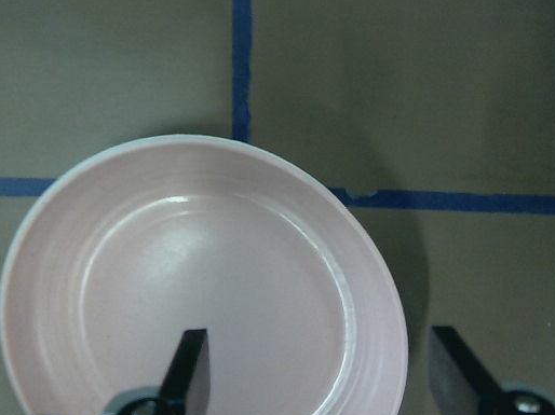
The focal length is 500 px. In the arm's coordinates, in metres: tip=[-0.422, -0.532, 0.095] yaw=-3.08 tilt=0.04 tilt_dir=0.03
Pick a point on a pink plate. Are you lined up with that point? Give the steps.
Pink plate: at (171, 234)
Spot straight below the gripper: (311, 261)
Gap right in the image: about -0.073 m
Gap up in the image: about 0.015 m
Image right, in the arm's axes = (cos(yaw), sin(yaw)) = (cos(-3.08), sin(-3.08)) = (-0.998, -0.062)
Image up, in the arm's axes = (-sin(yaw), cos(yaw)) = (0.062, -0.998)
Move = gap right * image right + gap up * image up = -0.073 * (-0.998, -0.062) + 0.015 * (0.062, -0.998) = (0.074, -0.010) m
New position = tip + move = (-0.422, -0.532) + (0.074, -0.010) = (-0.348, -0.542) m
Distance to move = sqrt(0.074^2 + (-0.010)^2) = 0.075 m
Lined up (within 0.02 m)? 0.075 >= 0.02, so no
